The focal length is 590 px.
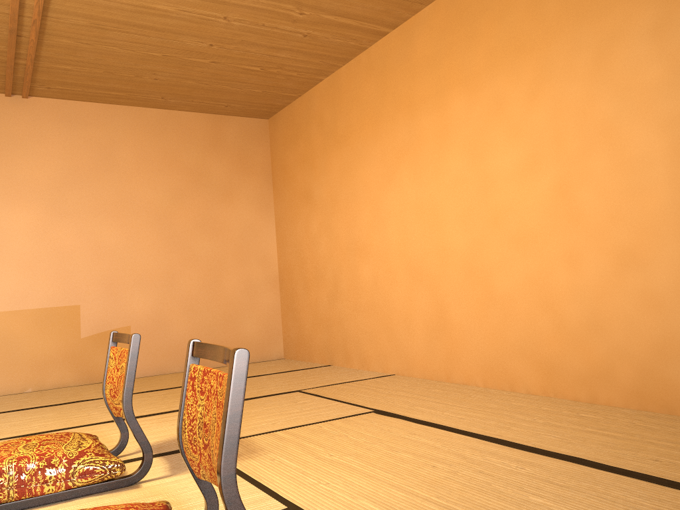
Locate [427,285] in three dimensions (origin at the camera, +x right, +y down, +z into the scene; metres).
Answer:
(0.60, 0.13, 4.02)

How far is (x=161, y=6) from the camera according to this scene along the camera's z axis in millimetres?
3672

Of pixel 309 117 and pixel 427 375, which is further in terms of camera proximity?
pixel 309 117

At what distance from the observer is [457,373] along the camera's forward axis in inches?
150

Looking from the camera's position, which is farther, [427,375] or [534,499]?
[427,375]

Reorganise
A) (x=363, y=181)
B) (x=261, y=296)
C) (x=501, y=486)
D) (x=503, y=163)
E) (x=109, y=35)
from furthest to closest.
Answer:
(x=261, y=296)
(x=363, y=181)
(x=109, y=35)
(x=503, y=163)
(x=501, y=486)

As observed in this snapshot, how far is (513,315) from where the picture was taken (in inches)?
133

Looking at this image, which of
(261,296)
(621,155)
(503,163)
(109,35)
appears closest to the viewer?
(621,155)

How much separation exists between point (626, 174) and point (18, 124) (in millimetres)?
4696

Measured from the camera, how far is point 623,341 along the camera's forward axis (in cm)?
279

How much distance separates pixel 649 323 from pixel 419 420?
1.15m

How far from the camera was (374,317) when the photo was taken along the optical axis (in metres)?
4.60

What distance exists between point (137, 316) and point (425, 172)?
2.99m

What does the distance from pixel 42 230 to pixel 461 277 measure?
11.7 feet

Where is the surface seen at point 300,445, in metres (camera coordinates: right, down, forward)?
(-0.17, 0.77, 2.53)

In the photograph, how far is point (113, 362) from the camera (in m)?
2.48

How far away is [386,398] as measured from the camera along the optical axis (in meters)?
3.48

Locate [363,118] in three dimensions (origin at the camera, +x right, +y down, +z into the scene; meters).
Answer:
(0.19, -1.16, 4.63)

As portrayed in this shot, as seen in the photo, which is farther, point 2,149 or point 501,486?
point 2,149

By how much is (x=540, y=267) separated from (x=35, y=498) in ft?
8.39

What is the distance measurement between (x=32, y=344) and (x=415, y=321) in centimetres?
320

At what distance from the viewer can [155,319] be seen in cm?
544

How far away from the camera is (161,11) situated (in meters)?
3.74
